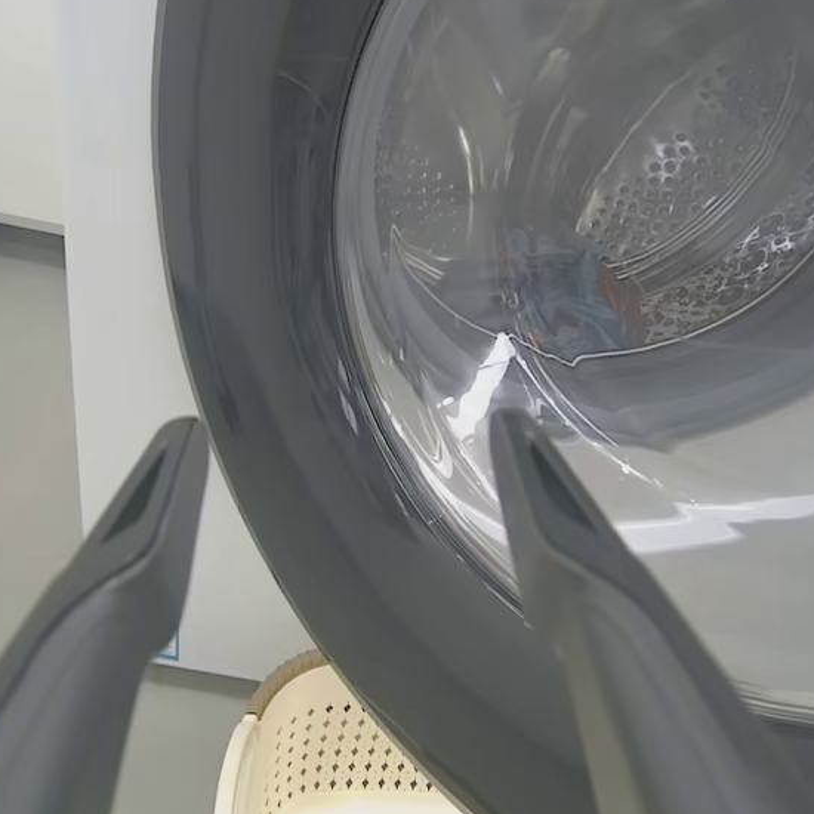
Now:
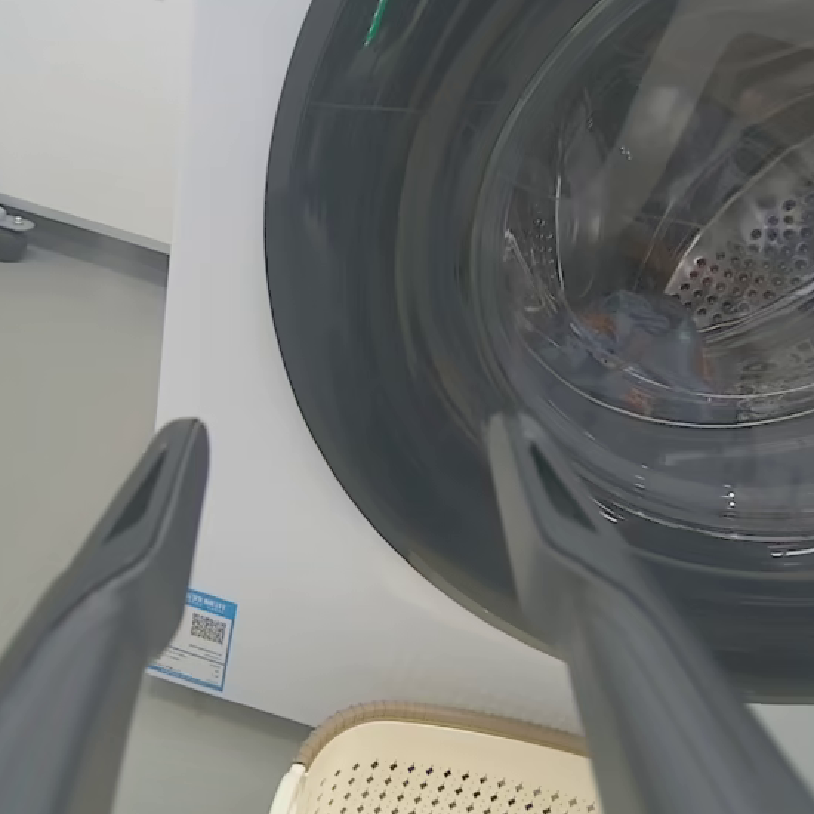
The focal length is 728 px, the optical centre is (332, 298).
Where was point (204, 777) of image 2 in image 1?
[167, 744]
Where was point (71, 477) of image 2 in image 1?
[9, 472]
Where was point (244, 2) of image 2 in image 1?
out of view
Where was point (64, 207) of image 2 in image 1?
out of view
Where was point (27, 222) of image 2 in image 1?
out of view
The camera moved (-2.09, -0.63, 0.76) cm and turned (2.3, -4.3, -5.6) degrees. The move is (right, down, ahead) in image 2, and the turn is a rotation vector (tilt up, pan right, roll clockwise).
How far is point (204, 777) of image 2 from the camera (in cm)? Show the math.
In image 1: (167, 744)
Lens distortion: too large to triangulate
Depth by eye ≈ 47.9 cm
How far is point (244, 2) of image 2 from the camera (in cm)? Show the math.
In image 1: out of view, so can't triangulate
Depth by eye ≈ 30.4 cm
